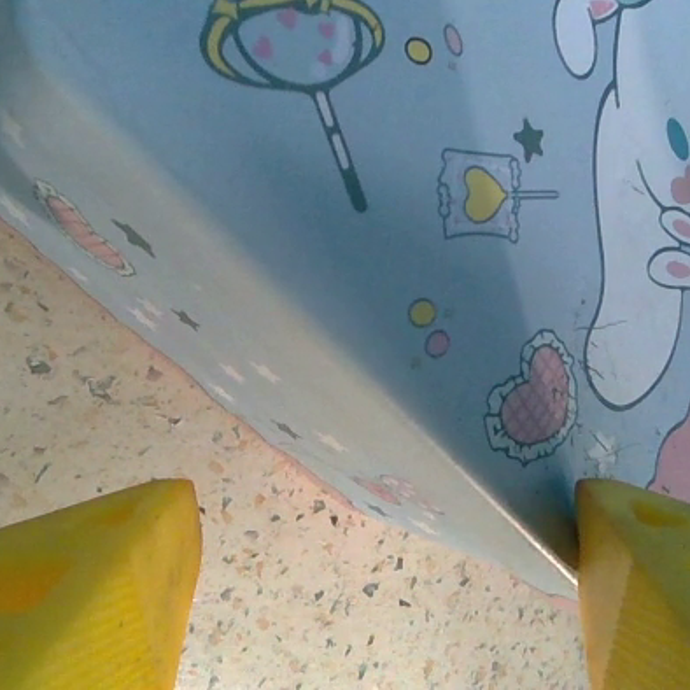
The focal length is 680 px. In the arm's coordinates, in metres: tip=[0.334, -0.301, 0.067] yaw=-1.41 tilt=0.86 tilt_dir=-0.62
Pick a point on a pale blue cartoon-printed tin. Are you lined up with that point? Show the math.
Pale blue cartoon-printed tin: at (431, 142)
Going straight down, the gripper lands at: (197, 457)
Gap right in the picture ≈ -0.001 m
Gap up in the picture ≈ 0.050 m
Picture right, in the arm's axes = (cos(yaw), sin(yaw)) = (cos(-1.41), sin(-1.41)) = (0.160, -0.987)
Picture up, in the arm's axes = (-sin(yaw), cos(yaw)) = (0.987, 0.160)
Move = gap right × picture right + gap up × picture up = -0.001 × (0.160, -0.987) + 0.050 × (0.987, 0.160) = (0.049, 0.009) m
Goal = tip + move = (0.334, -0.301) + (0.049, 0.009) = (0.383, -0.292) m
Distance to move = √(0.049² + 0.009²) = 0.050 m
Lined up (within 0.02 m)? 0.050 ≥ 0.02, so no
